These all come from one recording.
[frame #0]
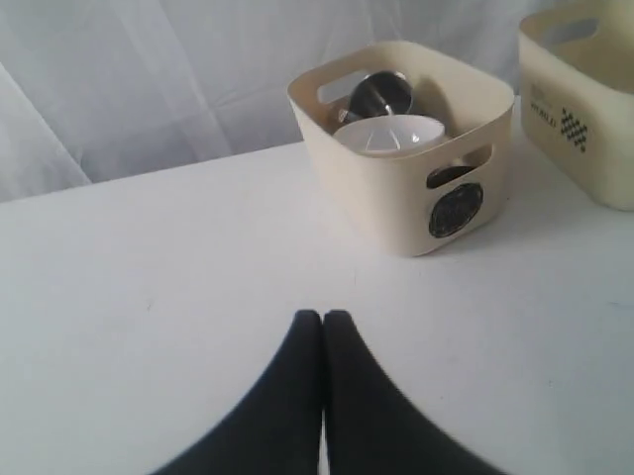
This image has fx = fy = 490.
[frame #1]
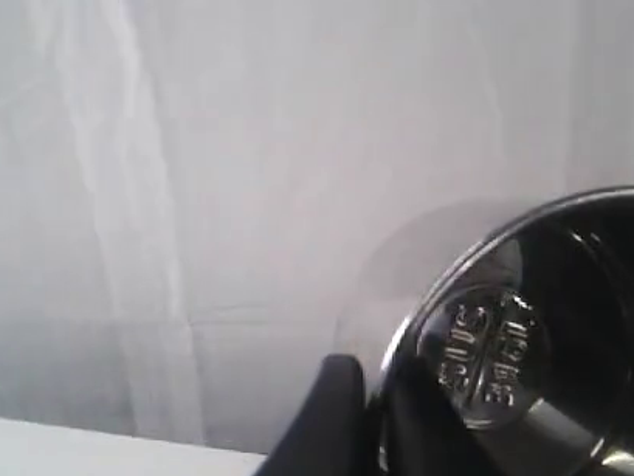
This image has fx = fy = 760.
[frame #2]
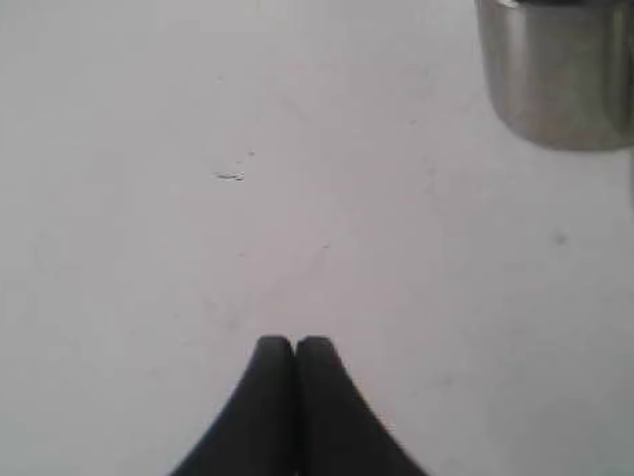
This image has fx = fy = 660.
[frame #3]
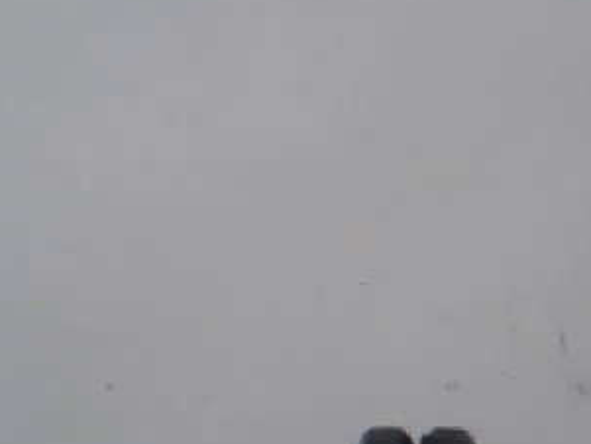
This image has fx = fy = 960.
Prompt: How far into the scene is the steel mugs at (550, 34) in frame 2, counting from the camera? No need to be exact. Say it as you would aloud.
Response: twenty-two centimetres

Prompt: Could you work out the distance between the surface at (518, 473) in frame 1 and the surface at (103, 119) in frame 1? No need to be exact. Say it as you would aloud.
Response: thirty-nine centimetres

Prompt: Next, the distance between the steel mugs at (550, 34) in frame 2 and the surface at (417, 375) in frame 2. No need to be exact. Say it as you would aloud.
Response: twelve centimetres

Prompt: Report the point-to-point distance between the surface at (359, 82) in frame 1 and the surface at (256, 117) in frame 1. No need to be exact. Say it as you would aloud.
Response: seven centimetres

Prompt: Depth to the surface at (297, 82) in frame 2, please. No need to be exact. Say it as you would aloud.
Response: thirty-three centimetres

